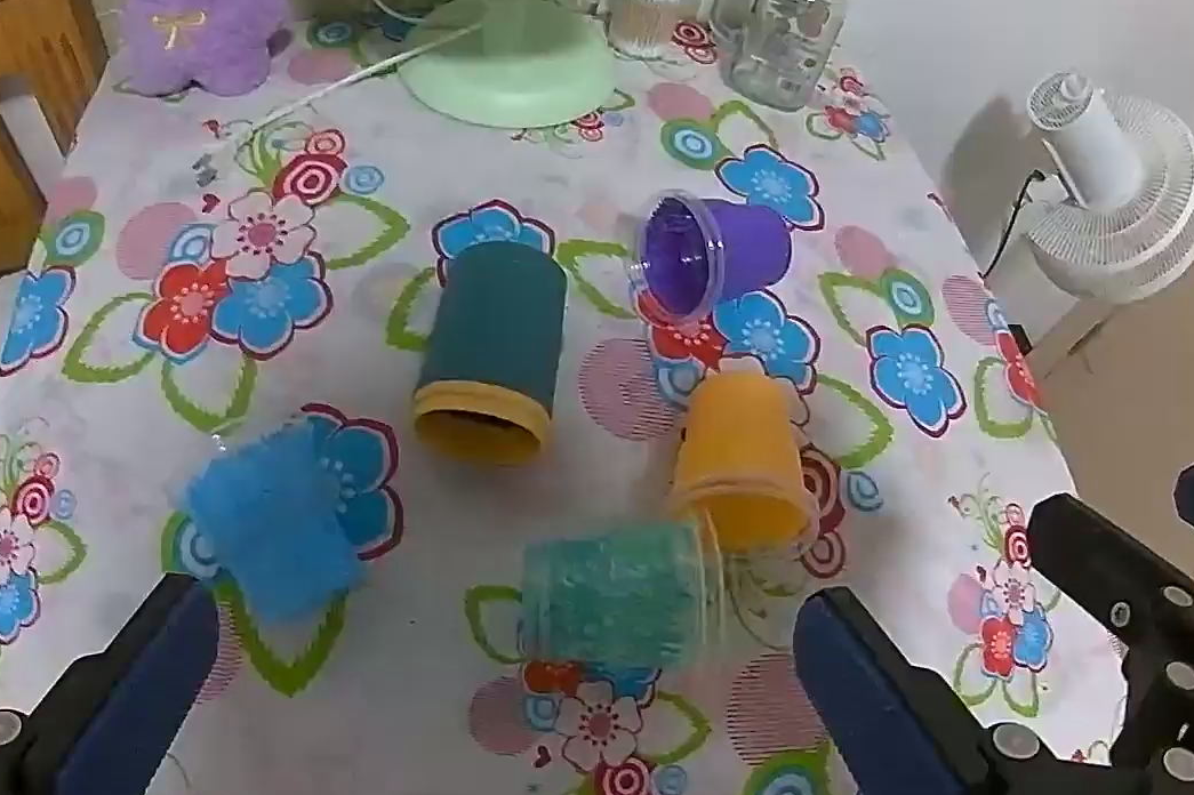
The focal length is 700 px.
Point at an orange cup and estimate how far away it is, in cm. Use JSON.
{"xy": [742, 459], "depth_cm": 30.0}
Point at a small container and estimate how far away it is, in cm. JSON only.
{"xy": [644, 8], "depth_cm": 51.3}
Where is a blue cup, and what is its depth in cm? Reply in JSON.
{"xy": [279, 533], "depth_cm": 28.1}
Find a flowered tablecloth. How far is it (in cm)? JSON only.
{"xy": [382, 785], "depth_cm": 27.7}
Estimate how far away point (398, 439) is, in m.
0.365
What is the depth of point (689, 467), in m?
0.316
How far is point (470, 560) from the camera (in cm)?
33.5
